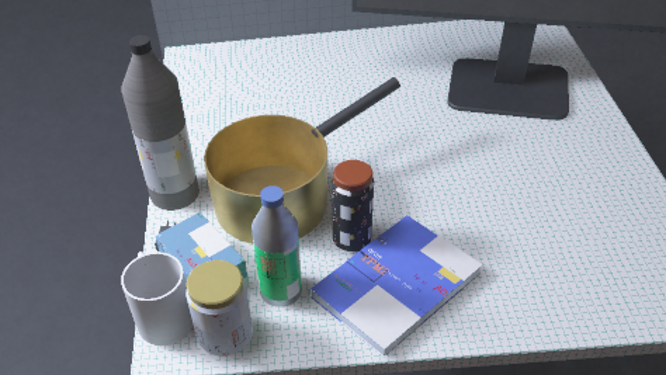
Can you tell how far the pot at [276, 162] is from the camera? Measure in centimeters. 126.1 cm.
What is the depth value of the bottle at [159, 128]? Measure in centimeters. 106.7 cm.
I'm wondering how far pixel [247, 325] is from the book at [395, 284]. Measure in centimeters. 23.1 cm.
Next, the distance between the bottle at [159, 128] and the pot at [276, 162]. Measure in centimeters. 25.9 cm.
